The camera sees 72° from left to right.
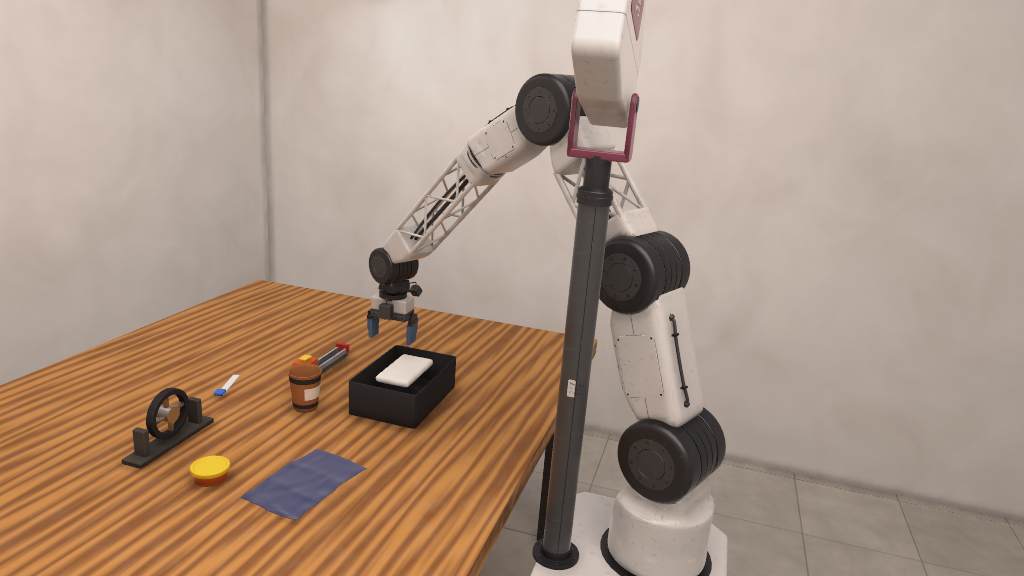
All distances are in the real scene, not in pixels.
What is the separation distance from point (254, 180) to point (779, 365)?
2508mm

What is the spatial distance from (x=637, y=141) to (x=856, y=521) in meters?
1.713

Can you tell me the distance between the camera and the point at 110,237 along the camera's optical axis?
8.530 ft

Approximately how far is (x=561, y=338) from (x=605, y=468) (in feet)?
2.978

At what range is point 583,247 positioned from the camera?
3.767 feet

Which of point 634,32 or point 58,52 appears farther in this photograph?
point 58,52

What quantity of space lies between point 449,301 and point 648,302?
2168 mm

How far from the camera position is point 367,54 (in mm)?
3111

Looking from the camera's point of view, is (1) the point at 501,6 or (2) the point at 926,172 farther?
(1) the point at 501,6

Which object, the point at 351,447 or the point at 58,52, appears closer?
the point at 351,447

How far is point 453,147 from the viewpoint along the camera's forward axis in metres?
3.108

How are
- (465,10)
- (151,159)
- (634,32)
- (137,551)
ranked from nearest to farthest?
(634,32), (137,551), (151,159), (465,10)

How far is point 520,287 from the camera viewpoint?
319.1 centimetres

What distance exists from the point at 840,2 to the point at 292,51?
2278mm

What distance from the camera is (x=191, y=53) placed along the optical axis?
9.317 ft

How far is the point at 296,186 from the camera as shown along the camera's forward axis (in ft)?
11.140

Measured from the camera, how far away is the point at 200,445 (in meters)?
1.544

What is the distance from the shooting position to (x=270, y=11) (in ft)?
10.475

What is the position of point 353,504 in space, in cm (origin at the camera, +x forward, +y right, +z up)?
(138.2, -31.0, -42.3)

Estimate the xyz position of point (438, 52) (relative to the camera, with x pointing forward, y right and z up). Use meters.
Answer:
(3.014, -0.313, 1.004)

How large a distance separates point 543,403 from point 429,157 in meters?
1.632

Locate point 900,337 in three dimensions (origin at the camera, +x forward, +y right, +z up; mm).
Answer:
(2772, 1523, -194)

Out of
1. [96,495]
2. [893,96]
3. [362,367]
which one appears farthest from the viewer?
[893,96]
